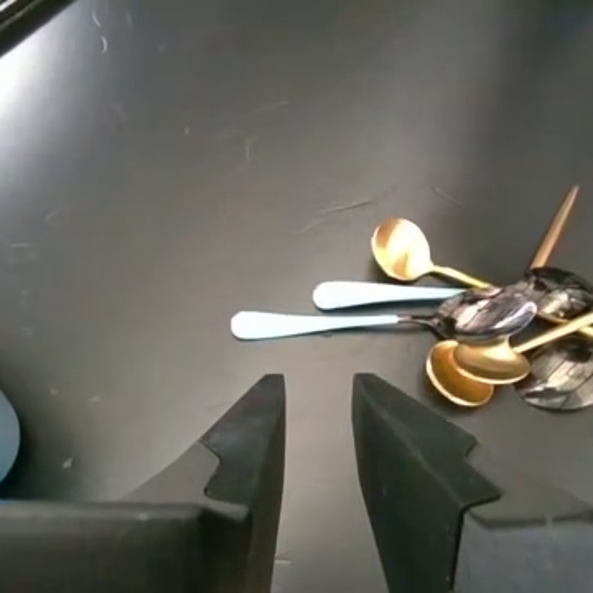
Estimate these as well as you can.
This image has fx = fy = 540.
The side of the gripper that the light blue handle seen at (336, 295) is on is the right.
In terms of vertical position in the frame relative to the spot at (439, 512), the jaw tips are further up.
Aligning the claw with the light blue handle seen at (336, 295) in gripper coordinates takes 3.2 cm right and 5.1 cm down.
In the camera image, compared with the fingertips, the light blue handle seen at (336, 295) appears higher.
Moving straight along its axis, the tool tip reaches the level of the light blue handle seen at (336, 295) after 20.9 cm.
